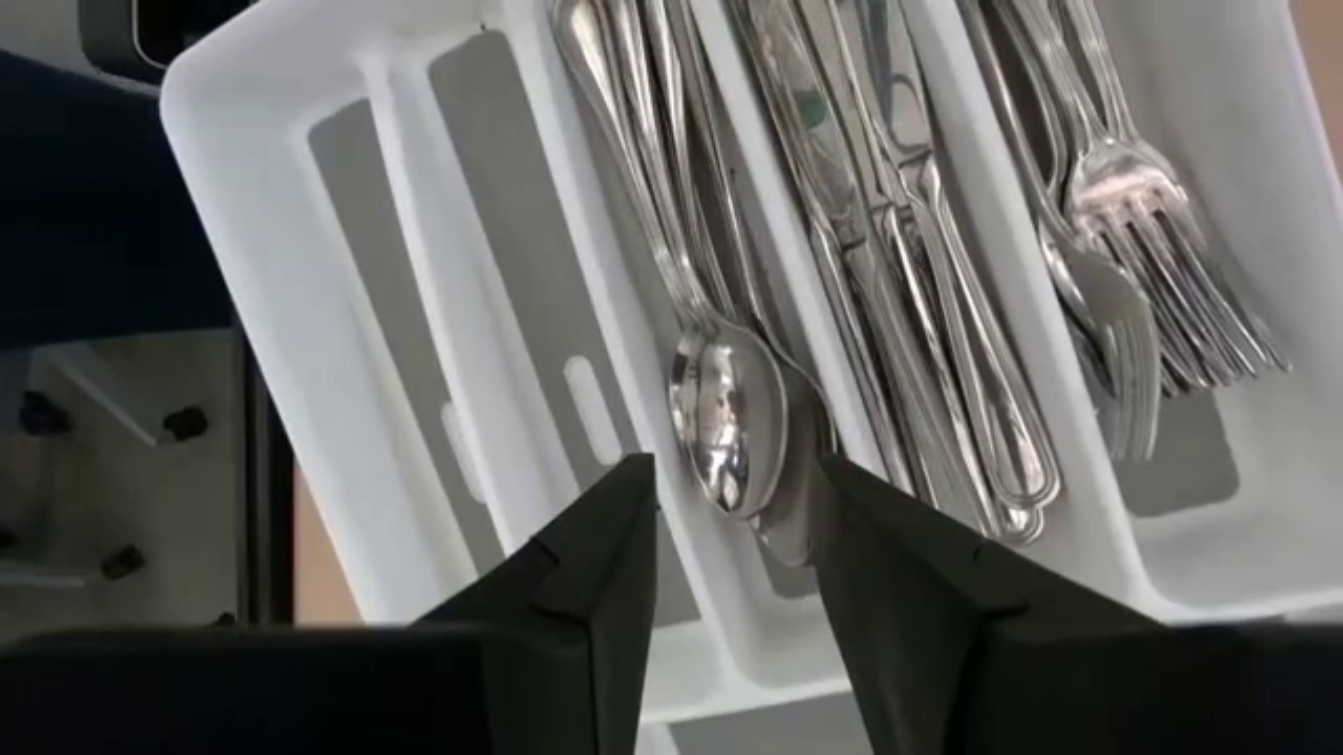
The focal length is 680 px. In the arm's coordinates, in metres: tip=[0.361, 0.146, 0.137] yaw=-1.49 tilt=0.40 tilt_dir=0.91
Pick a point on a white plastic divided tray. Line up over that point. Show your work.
White plastic divided tray: pixel (393, 168)
Where the gripper would land: (807, 411)
Offset right in the image ~ -0.148 m
Offset up in the image ~ 0.080 m
Image right, in the arm's axes = (cos(yaw), sin(yaw)) = (cos(-1.49), sin(-1.49)) = (0.081, -0.997)
Image up, in the arm's axes = (-sin(yaw), cos(yaw)) = (0.997, 0.081)
Move = offset right * image right + offset up * image up = -0.148 * (0.081, -0.997) + 0.080 * (0.997, 0.081) = (0.068, 0.154) m
Goal = tip + move = (0.361, 0.146) + (0.068, 0.154) = (0.429, 0.300) m
Length of the move = sqrt(0.068**2 + 0.154**2) = 0.168 m
Already lined up (within 0.02 m)? 0.168 >= 0.02, so no
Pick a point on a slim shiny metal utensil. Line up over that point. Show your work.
Slim shiny metal utensil: pixel (725, 389)
Where the gripper would land: (807, 411)
Offset right in the image ~ -0.025 m
Offset up in the image ~ 0.007 m
Image right, in the arm's axes = (cos(yaw), sin(yaw)) = (cos(-1.49), sin(-1.49)) = (0.081, -0.997)
Image up, in the arm's axes = (-sin(yaw), cos(yaw)) = (0.997, 0.081)
Move = offset right * image right + offset up * image up = -0.025 * (0.081, -0.997) + 0.007 * (0.997, 0.081) = (0.005, 0.025) m
Goal = tip + move = (0.361, 0.146) + (0.005, 0.025) = (0.366, 0.171) m
Length of the move = sqrt(0.005**2 + 0.025**2) = 0.025 m
Already lined up (within 0.02 m)? 0.025 >= 0.02, so no
